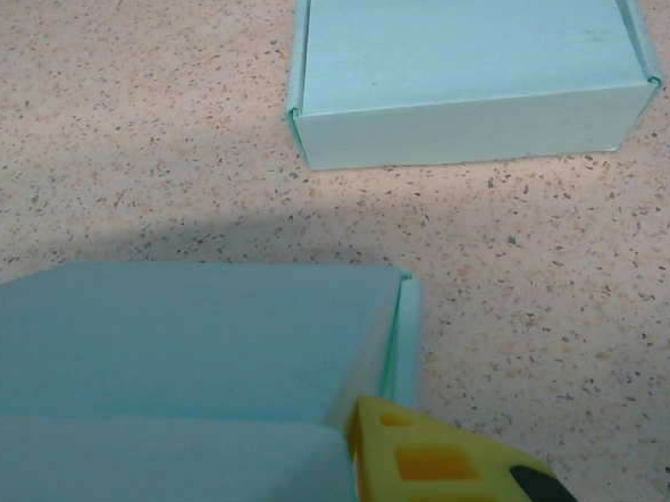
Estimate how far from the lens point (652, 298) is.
17.9cm
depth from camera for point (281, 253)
21.4cm
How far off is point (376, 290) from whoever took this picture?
14.1cm
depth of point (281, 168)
23.6cm
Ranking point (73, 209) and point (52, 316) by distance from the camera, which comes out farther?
point (73, 209)
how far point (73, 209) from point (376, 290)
19.5cm
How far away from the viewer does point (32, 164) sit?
26.8cm
